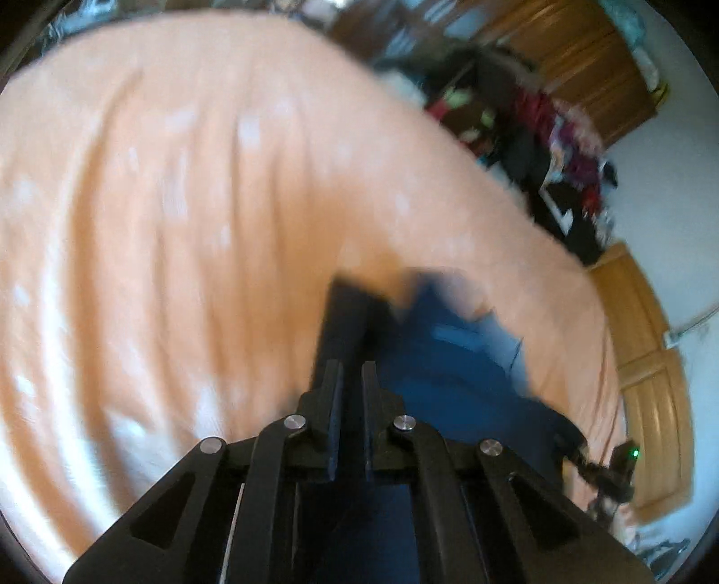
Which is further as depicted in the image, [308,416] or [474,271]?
[474,271]

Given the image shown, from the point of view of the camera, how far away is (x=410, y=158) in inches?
16.56

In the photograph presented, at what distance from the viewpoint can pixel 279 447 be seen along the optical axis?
0.064 m

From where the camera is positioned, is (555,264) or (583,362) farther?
(555,264)

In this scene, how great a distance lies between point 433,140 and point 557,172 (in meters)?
1.190

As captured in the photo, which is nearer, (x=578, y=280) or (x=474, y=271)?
(x=474, y=271)

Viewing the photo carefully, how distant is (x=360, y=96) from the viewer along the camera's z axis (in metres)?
0.436

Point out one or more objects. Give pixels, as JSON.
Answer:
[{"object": "garment", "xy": [450, 360]}, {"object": "orange bedspread", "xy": [157, 202]}]

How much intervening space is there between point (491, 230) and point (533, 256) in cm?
34.3

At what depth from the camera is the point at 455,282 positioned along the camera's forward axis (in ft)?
1.086

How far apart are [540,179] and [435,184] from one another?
1188 millimetres

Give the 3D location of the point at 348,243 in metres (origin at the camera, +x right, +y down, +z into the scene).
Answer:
(-0.008, -0.048, 0.231)

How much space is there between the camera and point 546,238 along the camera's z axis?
1041mm

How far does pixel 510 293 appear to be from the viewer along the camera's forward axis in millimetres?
455

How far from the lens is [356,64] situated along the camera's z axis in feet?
1.950

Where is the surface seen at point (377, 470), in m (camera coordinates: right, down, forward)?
(0.006, 0.045, 0.064)

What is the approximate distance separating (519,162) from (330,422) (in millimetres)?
1523

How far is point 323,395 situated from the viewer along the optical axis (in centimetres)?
9.5
